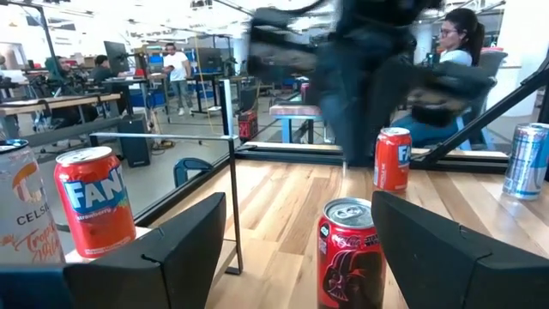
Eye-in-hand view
**Question:** If you stretched a string from pixel 274,39 straight to pixel 91,21, how long would it be? [feet]
**Answer:** 17.2 feet

**Question:** how far behind pixel 274,39, depth-wise, is pixel 21,118? [feet]
**Answer:** 9.0 feet

**Question:** Which object, pixel 172,70 or pixel 144,196, has more distance to the camera?
**Answer:** Pixel 172,70

**Question:** Tell me if pixel 91,21 is beyond 18 feet from the camera. Yes or no?
**Answer:** No

